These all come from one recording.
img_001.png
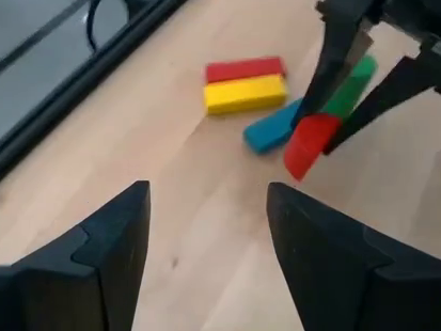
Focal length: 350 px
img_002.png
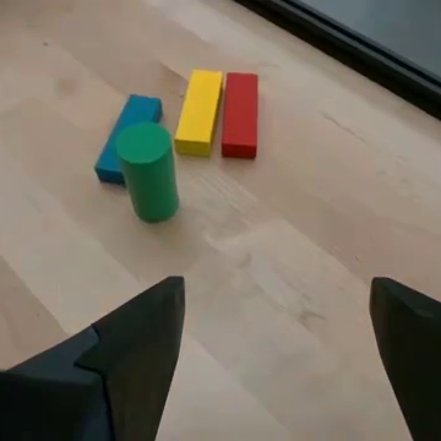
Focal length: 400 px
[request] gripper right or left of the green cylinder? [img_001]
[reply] left
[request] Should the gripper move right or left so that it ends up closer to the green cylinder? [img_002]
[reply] left
